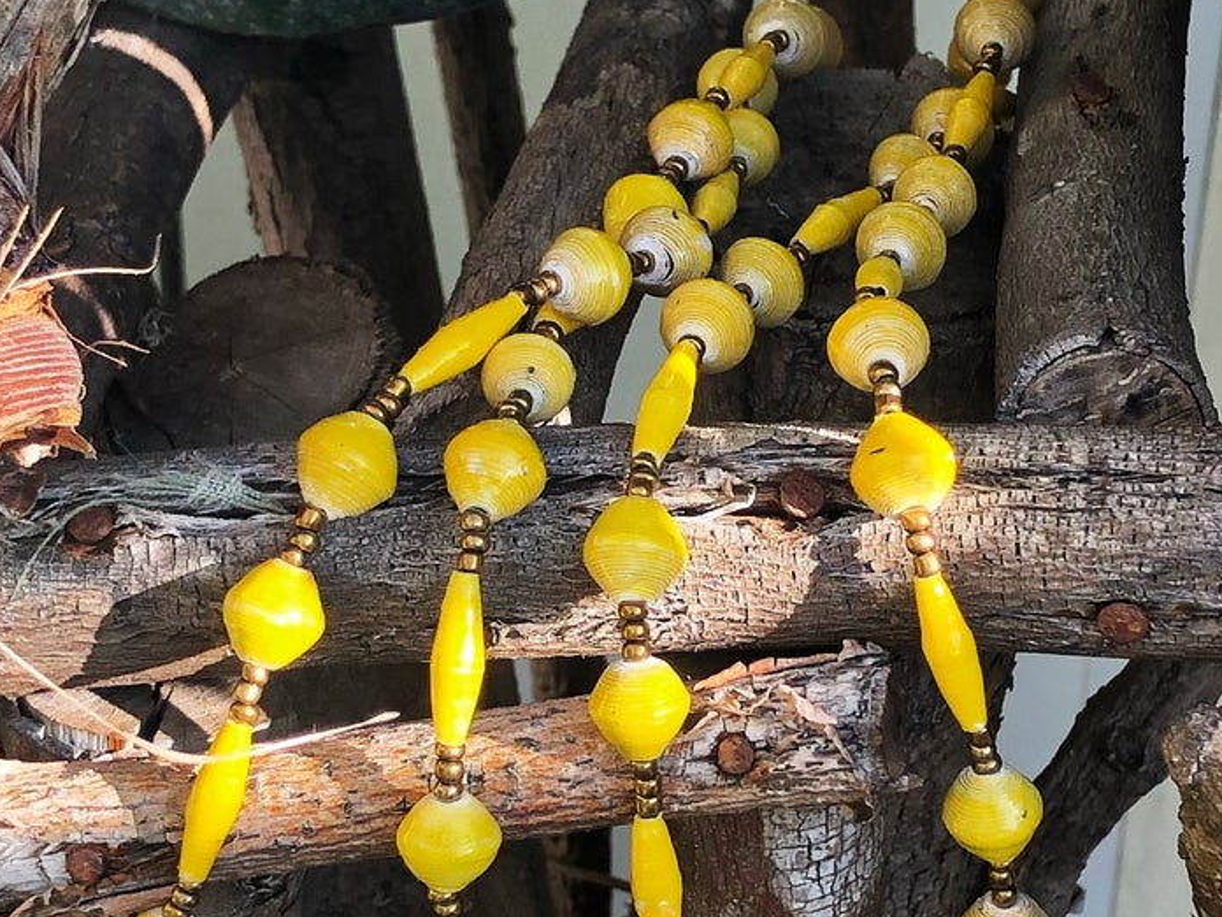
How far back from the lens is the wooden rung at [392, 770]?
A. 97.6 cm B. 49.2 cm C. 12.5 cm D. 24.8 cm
B. 49.2 cm

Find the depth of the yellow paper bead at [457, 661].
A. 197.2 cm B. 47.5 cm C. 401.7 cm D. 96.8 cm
B. 47.5 cm

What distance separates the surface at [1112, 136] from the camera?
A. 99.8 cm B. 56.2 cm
B. 56.2 cm

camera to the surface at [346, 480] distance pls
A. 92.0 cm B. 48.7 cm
B. 48.7 cm

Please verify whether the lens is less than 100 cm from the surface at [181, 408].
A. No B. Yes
B. Yes

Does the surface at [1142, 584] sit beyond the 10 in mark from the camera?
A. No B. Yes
B. Yes

